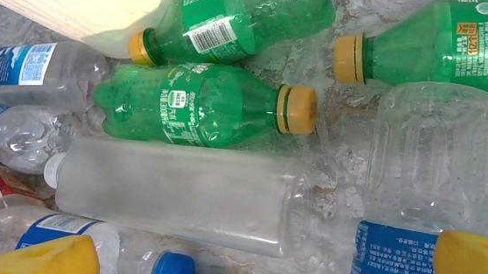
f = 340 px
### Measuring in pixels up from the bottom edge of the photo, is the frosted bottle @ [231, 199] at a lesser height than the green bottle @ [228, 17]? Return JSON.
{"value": "yes"}

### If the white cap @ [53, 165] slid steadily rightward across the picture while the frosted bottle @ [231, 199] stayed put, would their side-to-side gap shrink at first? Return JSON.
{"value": "yes"}

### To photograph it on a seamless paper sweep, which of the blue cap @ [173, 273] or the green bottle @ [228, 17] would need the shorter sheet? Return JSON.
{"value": "the blue cap"}

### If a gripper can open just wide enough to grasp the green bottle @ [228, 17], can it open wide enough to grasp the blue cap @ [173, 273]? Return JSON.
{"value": "yes"}

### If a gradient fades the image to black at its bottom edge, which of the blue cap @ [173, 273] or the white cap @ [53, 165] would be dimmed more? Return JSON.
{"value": "the blue cap"}

